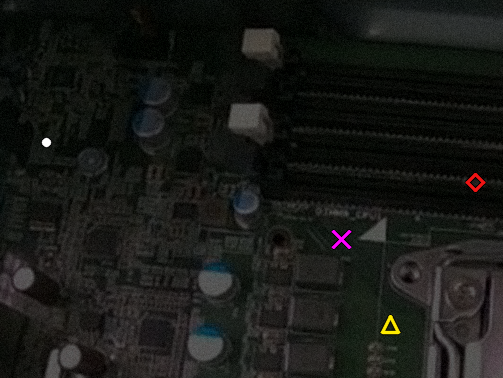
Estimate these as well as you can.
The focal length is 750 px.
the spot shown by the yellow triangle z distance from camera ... 6.9 inches
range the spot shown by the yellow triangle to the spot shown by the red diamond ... 1.7 inches
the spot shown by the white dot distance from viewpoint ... 8.0 inches
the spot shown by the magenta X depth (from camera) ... 7.2 inches
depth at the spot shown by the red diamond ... 7.3 inches
